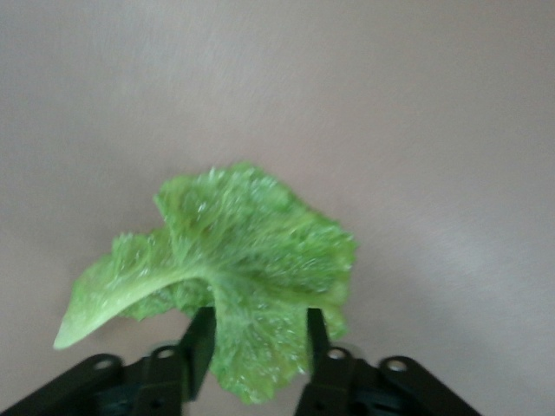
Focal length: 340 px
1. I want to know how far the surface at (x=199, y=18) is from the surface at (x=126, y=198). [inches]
4.3
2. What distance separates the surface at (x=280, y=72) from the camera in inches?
7.3
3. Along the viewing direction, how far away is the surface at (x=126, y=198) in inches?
7.8
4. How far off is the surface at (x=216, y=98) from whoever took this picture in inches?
7.4
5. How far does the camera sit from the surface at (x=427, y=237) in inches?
7.8
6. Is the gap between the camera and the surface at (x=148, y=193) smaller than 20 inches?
yep
